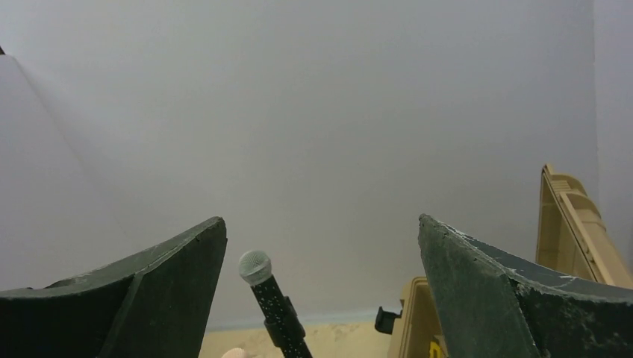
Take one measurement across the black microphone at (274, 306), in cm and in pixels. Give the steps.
Physical size ~ 4.3 cm
Edge pixels: (262, 312), (289, 300)
Size in pixels = sqrt((289 - 262)**2 + (312 - 300)**2) = 30 px
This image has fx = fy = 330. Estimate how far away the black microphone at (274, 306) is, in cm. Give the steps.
Distance = focal length * physical size / size in pixels = 330 * 4.3 / 30 = 47.3 cm
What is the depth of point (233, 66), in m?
0.679
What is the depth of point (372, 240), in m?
0.789
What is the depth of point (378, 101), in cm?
64.4
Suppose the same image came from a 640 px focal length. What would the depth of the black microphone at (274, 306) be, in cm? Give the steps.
Distance = focal length * physical size / size in pixels = 640 * 4.3 / 30 = 91.7 cm
